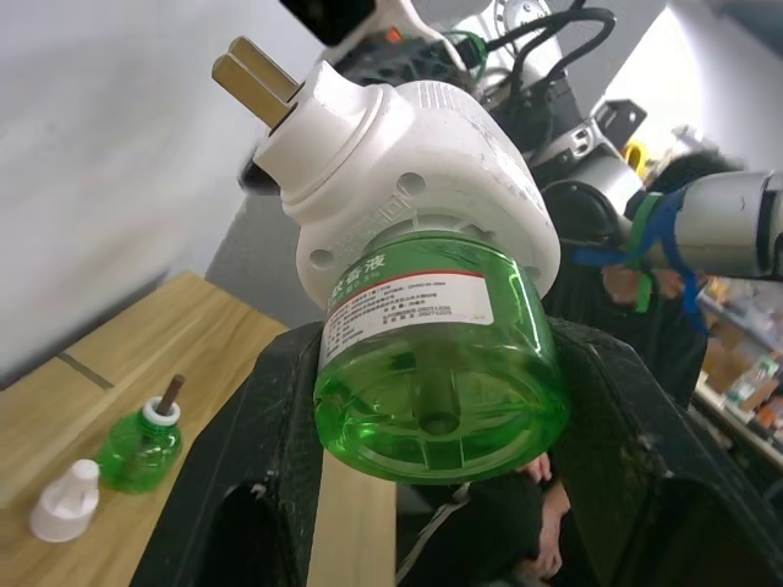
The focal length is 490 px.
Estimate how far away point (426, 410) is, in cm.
7.6
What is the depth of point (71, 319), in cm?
37.1
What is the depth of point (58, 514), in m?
0.241
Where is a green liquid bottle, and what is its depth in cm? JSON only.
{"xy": [438, 385], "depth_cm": 7.4}
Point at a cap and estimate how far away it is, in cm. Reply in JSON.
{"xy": [61, 516], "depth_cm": 24.2}
